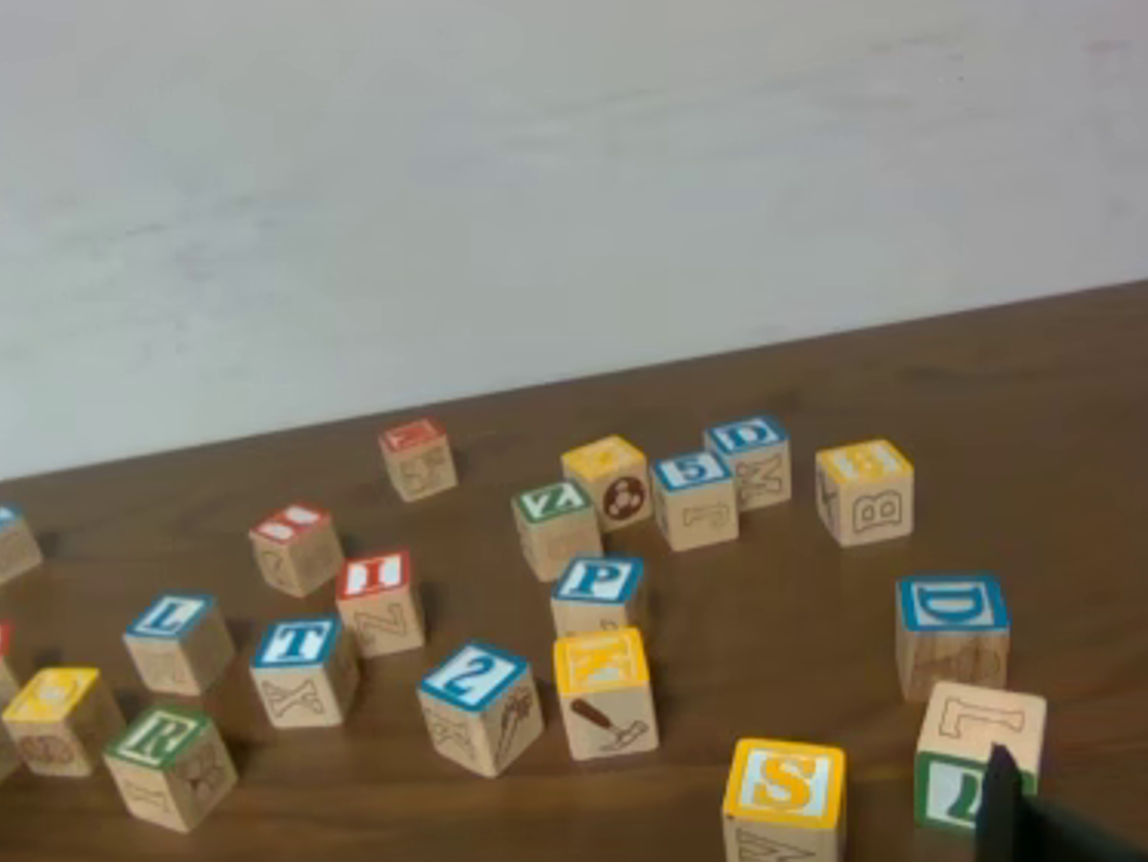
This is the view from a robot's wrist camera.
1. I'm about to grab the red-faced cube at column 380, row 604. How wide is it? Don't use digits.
Three centimetres.
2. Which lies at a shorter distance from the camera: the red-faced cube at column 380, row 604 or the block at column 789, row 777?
The block.
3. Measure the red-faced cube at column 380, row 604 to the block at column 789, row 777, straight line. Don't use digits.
Eighteen centimetres.
